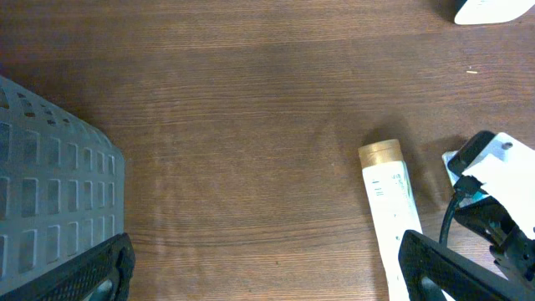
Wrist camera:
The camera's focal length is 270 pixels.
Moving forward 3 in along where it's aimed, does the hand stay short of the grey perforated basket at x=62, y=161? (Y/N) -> Y
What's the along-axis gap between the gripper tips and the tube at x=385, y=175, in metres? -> 0.192 m
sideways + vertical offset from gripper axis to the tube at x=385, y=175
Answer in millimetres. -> 132 mm right; 86 mm down
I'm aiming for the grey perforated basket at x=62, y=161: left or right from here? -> left
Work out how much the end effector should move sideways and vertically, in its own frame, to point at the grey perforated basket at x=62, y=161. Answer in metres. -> 0.170 m left; 0.033 m down
